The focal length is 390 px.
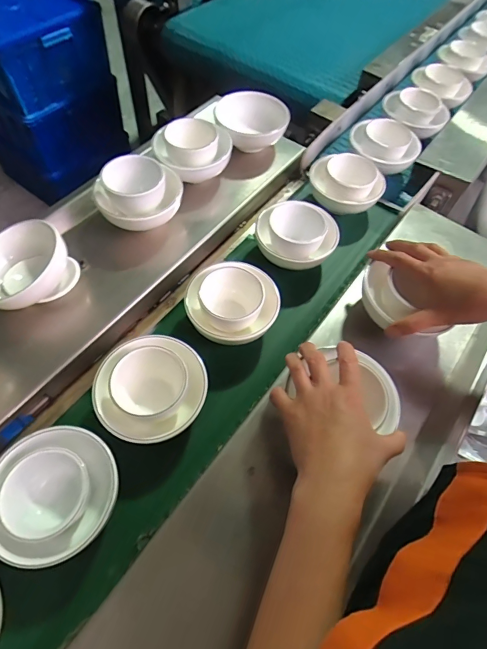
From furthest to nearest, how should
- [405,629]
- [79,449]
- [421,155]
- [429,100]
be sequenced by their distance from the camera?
[429,100] → [421,155] → [79,449] → [405,629]

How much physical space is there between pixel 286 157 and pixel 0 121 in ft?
4.46

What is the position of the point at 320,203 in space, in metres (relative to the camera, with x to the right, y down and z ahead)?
(0.117, -0.184, 0.591)

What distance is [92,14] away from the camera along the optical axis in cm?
127.4

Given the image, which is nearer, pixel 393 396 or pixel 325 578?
pixel 325 578

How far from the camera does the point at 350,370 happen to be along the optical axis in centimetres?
35.6

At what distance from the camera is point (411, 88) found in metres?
0.69

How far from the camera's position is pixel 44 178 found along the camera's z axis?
156.9 cm

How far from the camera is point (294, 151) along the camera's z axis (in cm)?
66.1

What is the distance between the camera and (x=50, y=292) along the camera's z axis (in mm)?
469

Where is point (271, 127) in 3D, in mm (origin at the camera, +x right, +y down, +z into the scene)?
(45, -317, 625)

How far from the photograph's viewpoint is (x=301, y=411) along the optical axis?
13.35 inches

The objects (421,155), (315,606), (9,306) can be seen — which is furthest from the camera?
(421,155)

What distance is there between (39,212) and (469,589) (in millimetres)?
1973

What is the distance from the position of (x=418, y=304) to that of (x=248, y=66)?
727mm

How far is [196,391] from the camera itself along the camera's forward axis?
0.44 meters

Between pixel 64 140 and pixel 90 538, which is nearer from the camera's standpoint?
pixel 90 538

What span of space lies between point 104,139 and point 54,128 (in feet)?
0.70

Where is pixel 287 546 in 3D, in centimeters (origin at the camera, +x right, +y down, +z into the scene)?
(3.2, 15.9, 27.8)

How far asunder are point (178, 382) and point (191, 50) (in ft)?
2.79

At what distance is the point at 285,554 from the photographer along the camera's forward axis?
276 millimetres

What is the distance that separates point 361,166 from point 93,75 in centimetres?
122.7
